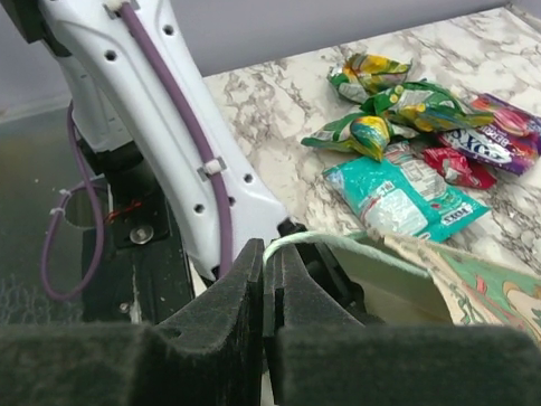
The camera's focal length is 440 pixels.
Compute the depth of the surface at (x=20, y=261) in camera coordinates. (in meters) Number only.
0.572

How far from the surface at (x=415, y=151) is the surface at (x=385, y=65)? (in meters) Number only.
0.165

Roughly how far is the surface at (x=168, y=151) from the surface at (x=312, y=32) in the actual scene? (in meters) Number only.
0.664

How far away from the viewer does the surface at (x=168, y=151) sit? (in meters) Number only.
0.243

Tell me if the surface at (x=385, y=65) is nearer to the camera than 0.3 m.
no

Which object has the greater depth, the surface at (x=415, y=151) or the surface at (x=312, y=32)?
surface at (x=312, y=32)

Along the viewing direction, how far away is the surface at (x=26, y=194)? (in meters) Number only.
0.650

